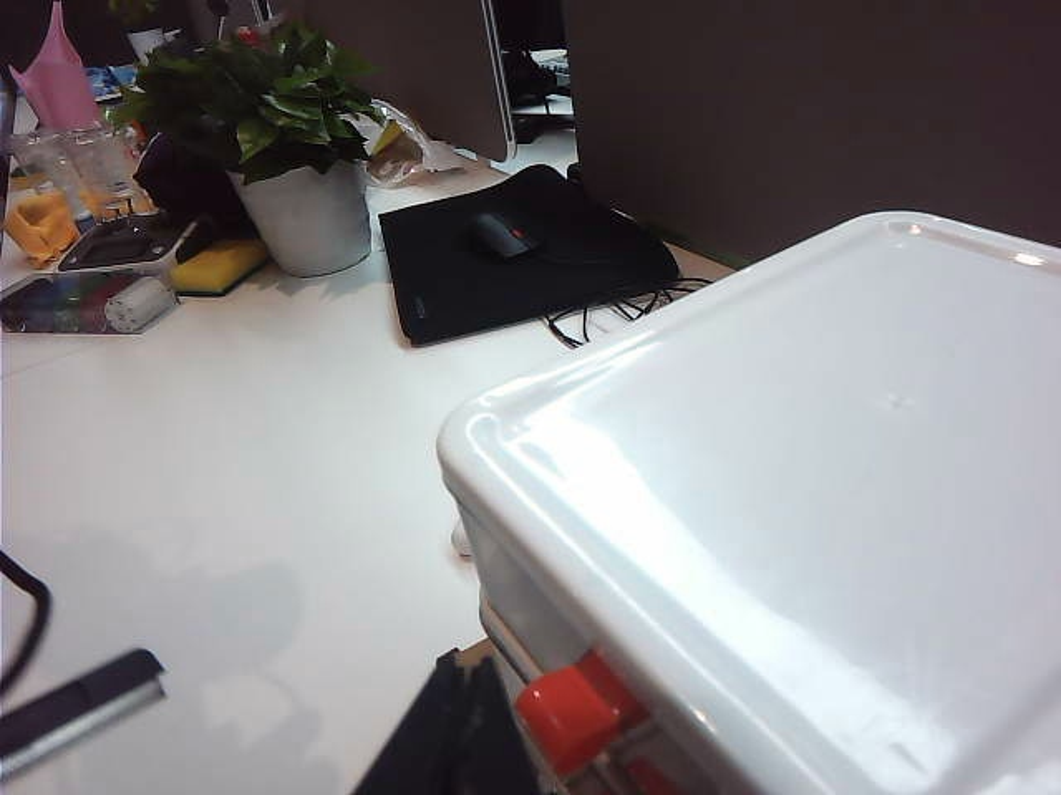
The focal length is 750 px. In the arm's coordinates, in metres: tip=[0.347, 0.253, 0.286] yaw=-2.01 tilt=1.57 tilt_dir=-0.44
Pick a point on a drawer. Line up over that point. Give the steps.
Drawer: at (796, 499)
Spot straight below the gripper: (488, 772)
Offset right in the picture ≈ 0.054 m
Offset up in the picture ≈ 0.047 m
Picture right, in the arm's axes = (cos(yaw), sin(yaw)) = (cos(-2.01), sin(-2.01)) = (-0.425, -0.905)
Picture up, in the arm's axes = (-sin(yaw), cos(yaw)) = (0.905, -0.425)
Move = offset right × picture right + offset up × picture up = 0.054 × (-0.425, -0.905) + 0.047 × (0.905, -0.425) = (0.020, -0.069) m
Goal = tip + move = (0.347, 0.253) + (0.020, -0.069) = (0.367, 0.184) m
Length of the move = √(0.020² + (-0.069)²) = 0.072 m
Lined up before moving (within 0.02 m)? 0.072 ≥ 0.02, so no
